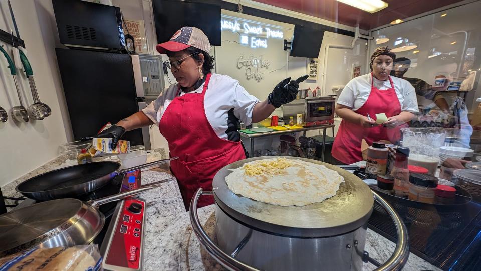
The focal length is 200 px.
How long do you think the large round crepe is? In mm, please. Leave out the unit.
Answer:
301
How far does the frying pan at pixel (75, 179) extend at its longest? In mm, please. Leave out the unit.
Answer:
456
I'd like the distance from the camera to the woman wearing patterned headband. In mm, please. Leave out the unit.
Answer:
1252
